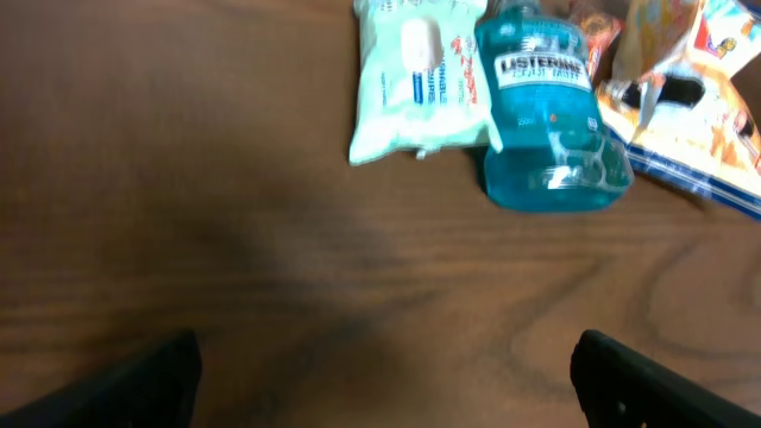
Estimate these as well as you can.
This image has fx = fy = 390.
Q1. What distance is the teal plastic Listerine mouthwash bottle from the robot's fingertips? Answer in millimeters. Leave out the unit.
A1. 154

Q2. Compared with the jaws, is the chip bag @ column 674, row 111 on the left or the right?
A2. right

Q3. Need to align with the green wipes pack: what's my horizontal and vertical correction? Answer in millimeters. Leave out the unit. Count left and up as positive.
A3. -22, +36

Q4. How far up or down in the gripper frame must the TCP shift to be aligned with the chip bag @ column 674, row 111? Answer in millimeters. Leave out the unit. Count up as positive.
A4. +24

Q5. The green wipes pack — how far ahead of the fingertips along the approach axis? Answer in millimeters. Leave out the unit.
A5. 135

